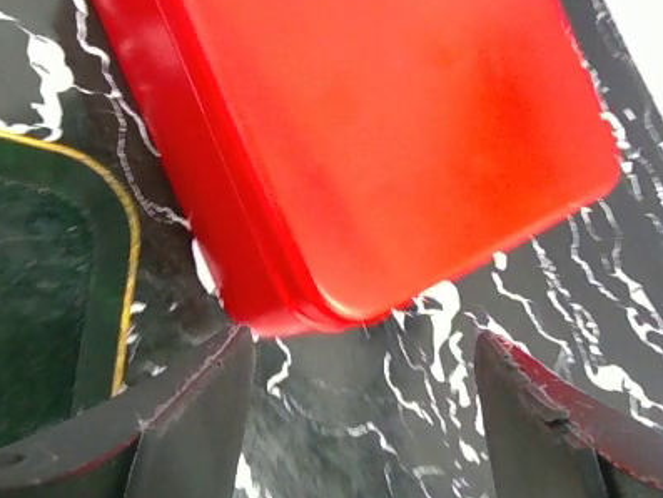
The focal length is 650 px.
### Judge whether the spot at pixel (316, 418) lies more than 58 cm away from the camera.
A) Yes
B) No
B

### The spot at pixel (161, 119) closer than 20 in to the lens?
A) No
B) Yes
B

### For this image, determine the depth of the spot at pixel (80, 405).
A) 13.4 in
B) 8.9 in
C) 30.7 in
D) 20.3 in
B

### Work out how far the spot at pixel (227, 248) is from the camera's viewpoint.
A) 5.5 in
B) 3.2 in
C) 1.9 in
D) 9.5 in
D

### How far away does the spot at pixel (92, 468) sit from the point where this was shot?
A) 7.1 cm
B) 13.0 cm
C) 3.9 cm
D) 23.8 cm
A

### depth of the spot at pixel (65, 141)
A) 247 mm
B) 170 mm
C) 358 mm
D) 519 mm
A

